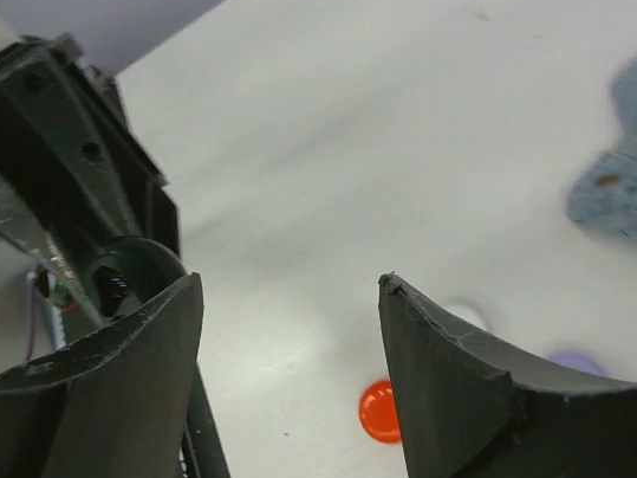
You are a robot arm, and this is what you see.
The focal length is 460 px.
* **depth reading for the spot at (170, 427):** 10.9 centimetres
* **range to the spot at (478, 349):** 8.7 centimetres
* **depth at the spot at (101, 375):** 7.1 centimetres
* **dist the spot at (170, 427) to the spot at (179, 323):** 2.5 centimetres
